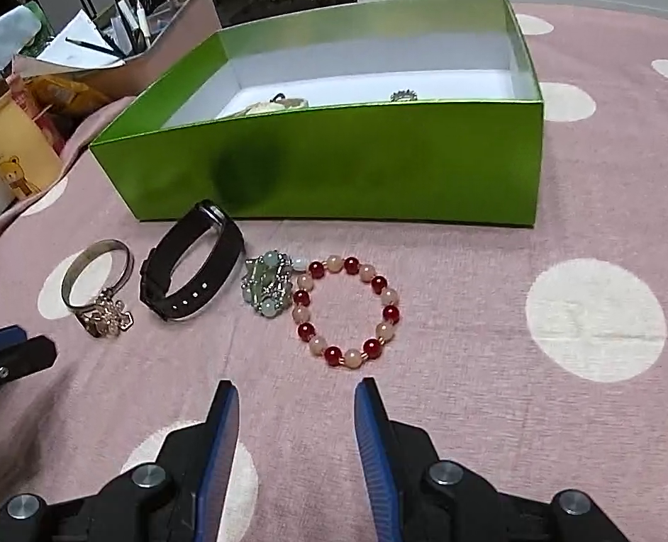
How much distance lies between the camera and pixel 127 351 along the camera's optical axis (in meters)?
0.223

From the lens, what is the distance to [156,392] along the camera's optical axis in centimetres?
20.1

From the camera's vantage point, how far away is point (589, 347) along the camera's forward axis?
0.166m

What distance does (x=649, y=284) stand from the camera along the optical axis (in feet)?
0.579

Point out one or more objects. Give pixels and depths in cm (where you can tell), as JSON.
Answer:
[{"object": "bead bracelet", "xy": [347, 309]}, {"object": "green box", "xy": [342, 161], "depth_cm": 21.9}]

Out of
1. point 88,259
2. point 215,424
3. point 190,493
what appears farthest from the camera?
point 88,259

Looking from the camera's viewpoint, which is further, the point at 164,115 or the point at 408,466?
the point at 164,115

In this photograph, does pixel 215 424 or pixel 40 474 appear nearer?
pixel 215 424

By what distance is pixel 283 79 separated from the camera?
404 millimetres

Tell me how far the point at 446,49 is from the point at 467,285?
24.4 centimetres

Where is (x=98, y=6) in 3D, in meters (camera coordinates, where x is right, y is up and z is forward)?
(-1.487, 1.750, 2.149)

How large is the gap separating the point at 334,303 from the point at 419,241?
57 millimetres

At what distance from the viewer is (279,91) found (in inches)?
15.69

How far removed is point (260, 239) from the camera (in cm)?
25.9

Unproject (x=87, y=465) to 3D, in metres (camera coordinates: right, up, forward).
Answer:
(-0.122, -0.098, 0.178)

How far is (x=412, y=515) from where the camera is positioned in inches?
2.77

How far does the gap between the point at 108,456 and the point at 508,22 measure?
0.393 metres

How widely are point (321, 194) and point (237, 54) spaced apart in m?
0.247
